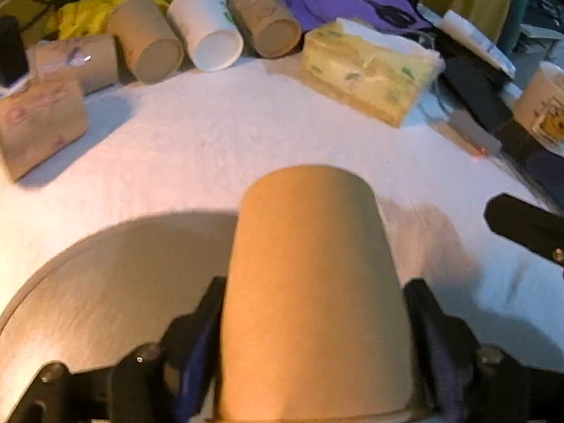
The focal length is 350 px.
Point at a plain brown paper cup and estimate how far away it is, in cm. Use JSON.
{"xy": [316, 304], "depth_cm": 8.4}
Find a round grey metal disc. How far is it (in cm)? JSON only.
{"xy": [92, 315], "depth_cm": 16.7}
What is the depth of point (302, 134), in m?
0.30
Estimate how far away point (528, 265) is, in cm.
25.4
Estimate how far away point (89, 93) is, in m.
0.28
